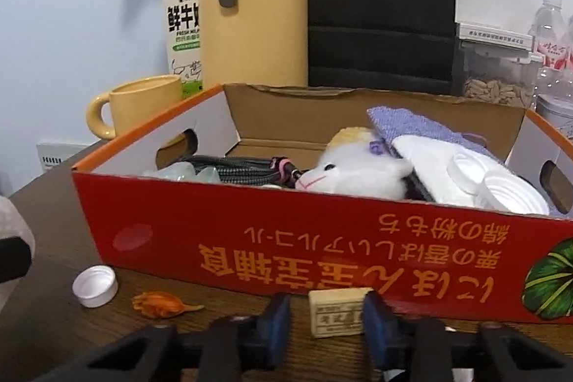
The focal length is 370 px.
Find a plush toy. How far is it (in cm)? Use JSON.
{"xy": [357, 168], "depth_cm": 19.6}
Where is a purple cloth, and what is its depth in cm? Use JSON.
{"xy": [393, 121], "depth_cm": 23.5}
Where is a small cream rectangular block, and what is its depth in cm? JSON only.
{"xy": [335, 310], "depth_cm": 16.5}
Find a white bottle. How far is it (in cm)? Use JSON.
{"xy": [548, 28], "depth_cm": 44.3}
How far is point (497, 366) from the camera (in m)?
0.068
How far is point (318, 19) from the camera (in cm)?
47.9
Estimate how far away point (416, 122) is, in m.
0.247
